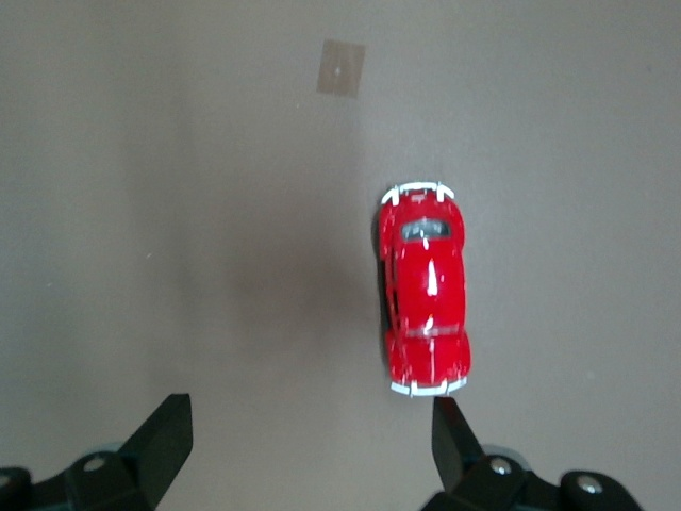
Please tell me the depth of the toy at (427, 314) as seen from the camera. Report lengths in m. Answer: Approximately 0.205m.
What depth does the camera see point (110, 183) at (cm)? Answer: Approximately 23.7cm.
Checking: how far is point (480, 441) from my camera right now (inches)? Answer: Approximately 9.8in.
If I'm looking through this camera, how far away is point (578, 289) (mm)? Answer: Approximately 237mm.
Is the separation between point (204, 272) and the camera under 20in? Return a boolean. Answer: True
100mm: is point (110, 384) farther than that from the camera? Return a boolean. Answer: True
